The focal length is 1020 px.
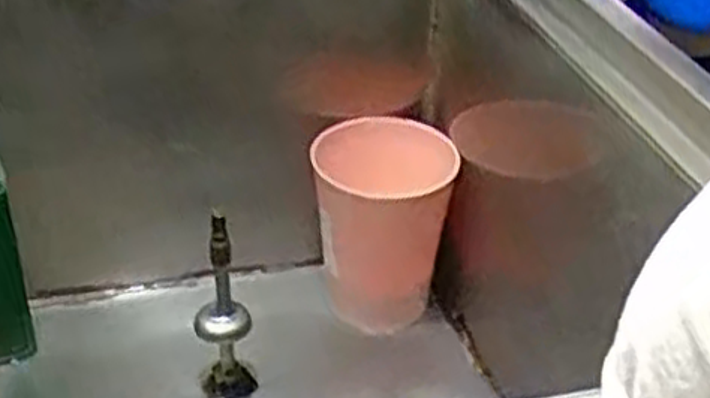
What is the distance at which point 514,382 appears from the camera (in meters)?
1.002

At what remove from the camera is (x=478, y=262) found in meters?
1.012

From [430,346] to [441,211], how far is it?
0.143 m

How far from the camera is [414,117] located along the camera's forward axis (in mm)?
1087

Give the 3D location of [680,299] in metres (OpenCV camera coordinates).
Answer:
(0.081, 0.025, 0.257)

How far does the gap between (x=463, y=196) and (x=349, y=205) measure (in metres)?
0.112

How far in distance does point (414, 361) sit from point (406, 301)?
0.219ft

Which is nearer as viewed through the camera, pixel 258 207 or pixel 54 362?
pixel 54 362

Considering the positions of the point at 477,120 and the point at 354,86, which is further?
the point at 354,86

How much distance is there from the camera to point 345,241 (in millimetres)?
1035

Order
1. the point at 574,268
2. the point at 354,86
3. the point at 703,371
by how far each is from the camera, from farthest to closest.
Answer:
the point at 354,86 → the point at 574,268 → the point at 703,371

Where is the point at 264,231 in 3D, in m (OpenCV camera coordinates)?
(-0.110, 0.039, 1.240)

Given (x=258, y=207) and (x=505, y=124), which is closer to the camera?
(x=505, y=124)

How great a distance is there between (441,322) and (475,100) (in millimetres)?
235

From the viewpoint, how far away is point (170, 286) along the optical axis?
3.653 ft

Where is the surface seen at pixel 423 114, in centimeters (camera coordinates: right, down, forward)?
(7.2, -8.9, 107.7)

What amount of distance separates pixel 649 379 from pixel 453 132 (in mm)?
795

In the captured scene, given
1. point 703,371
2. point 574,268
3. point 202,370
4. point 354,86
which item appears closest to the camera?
point 703,371

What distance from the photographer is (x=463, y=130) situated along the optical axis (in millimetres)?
1043

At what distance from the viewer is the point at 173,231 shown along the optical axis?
1.403 metres

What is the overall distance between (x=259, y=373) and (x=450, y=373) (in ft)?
0.618

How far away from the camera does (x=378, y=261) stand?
1051 mm

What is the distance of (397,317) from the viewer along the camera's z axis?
1.082m
